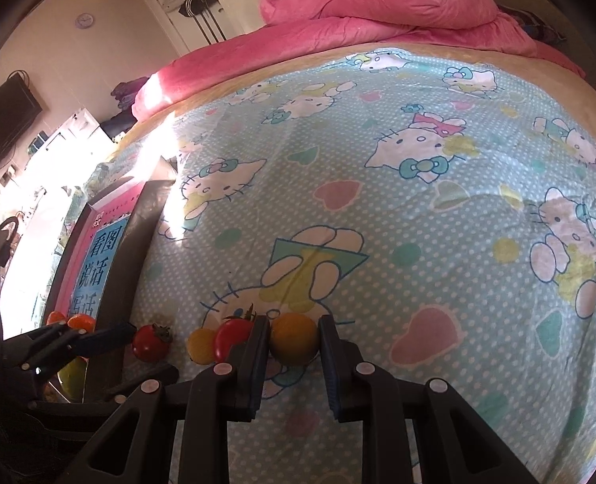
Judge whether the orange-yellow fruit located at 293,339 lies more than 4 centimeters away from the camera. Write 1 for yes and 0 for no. 1
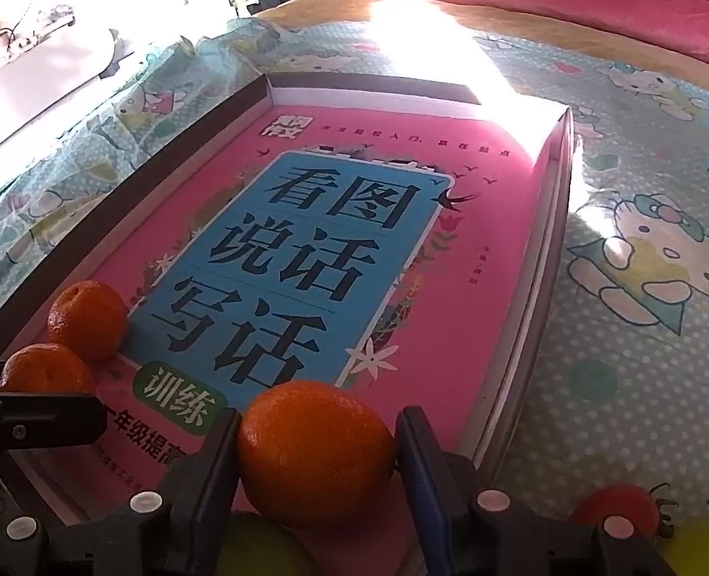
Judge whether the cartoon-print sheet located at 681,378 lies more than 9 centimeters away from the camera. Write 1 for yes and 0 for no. 1
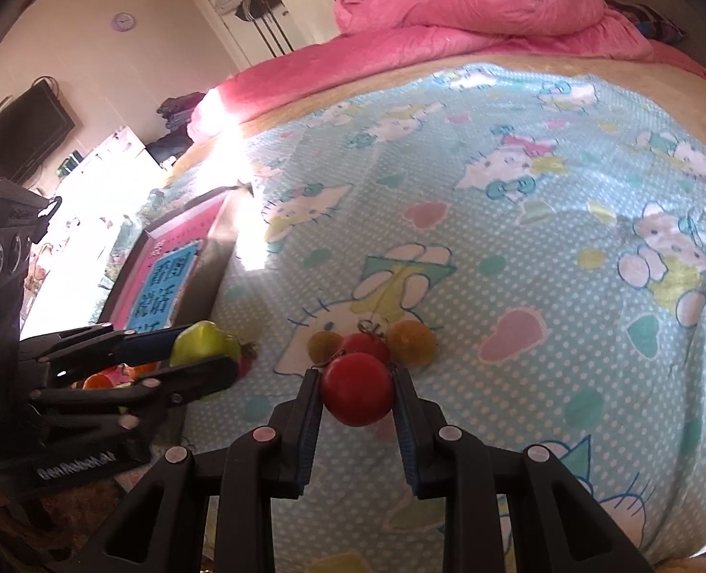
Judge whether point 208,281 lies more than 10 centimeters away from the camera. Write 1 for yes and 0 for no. 1
